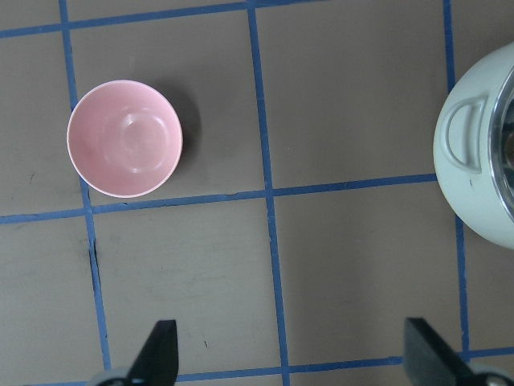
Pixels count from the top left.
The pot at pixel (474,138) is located 31 centimetres from the end effector's fingertips.
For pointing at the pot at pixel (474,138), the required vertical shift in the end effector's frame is up.
